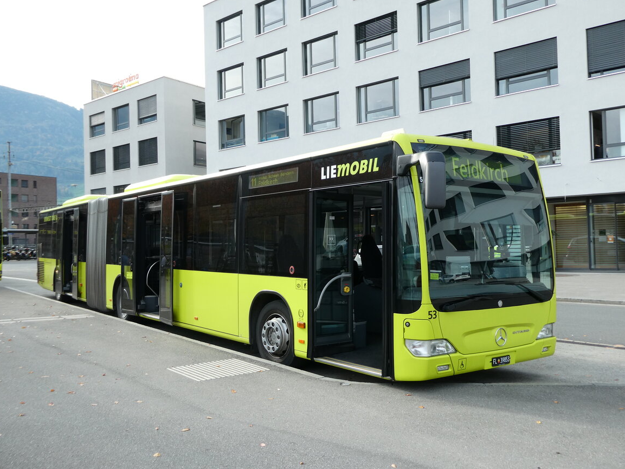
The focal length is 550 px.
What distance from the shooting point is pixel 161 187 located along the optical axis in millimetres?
10468

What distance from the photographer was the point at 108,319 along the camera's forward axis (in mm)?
11879

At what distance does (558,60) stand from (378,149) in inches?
768

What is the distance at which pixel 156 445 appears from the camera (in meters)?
4.33

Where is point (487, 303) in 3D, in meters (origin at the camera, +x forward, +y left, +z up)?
(5.84, -1.85, -0.73)

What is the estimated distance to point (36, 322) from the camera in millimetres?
11342

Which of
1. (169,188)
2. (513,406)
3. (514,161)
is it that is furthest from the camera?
(169,188)

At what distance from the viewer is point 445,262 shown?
5629 millimetres

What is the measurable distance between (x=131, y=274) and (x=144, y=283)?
1.11ft

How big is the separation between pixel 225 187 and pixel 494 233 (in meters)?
4.23

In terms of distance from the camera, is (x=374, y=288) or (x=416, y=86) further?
(x=416, y=86)

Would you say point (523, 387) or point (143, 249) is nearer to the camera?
point (523, 387)

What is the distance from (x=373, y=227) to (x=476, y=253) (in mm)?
1360

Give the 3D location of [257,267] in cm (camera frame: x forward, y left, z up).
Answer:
(773, 78, -46)

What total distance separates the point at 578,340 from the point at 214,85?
31013 millimetres

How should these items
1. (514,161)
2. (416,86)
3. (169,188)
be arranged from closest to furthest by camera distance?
(514,161) < (169,188) < (416,86)

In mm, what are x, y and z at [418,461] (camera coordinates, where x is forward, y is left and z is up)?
(3989, -764, -1641)

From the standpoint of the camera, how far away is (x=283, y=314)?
7.23 meters

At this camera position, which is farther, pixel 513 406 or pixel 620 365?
pixel 620 365

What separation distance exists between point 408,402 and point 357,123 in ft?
76.9

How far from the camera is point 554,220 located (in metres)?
23.9

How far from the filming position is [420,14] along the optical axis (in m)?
25.8

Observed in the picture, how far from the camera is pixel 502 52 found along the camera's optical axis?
23.5 metres
